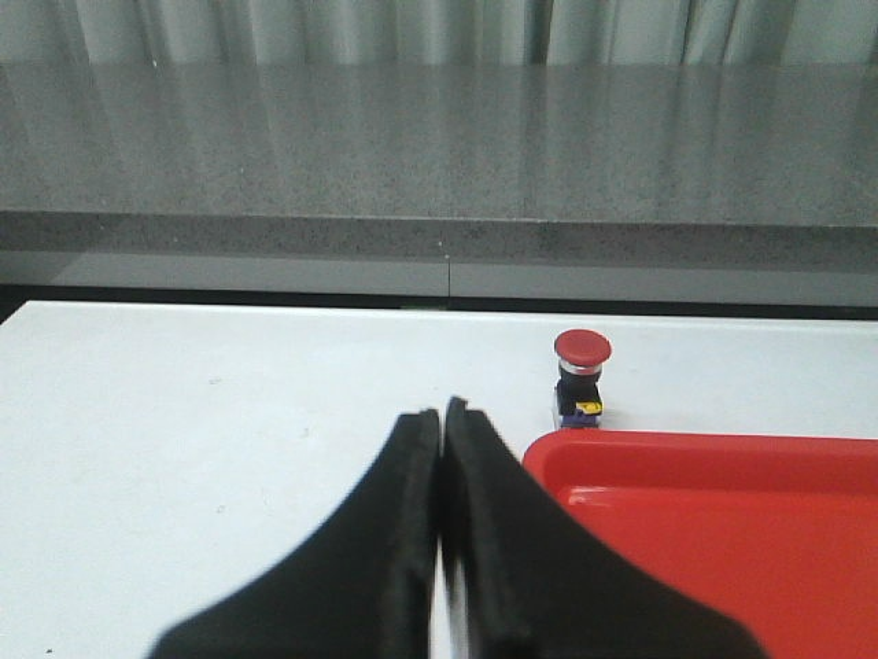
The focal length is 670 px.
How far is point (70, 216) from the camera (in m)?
0.62
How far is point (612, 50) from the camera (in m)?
1.12
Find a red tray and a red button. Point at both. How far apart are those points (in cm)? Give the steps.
Red tray: pixel (757, 525), depth ~ 42.3 cm
Red button: pixel (578, 346), depth ~ 46.5 cm
Difference across the image ~ 14.9 cm
Depth difference = 46.5 - 42.3 = 4.2 cm
Straight-line distance = sqrt(difference across the image**2 + depth difference**2) = sqrt(14.9**2 + 4.2**2) = 15.5 cm
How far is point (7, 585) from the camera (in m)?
0.40
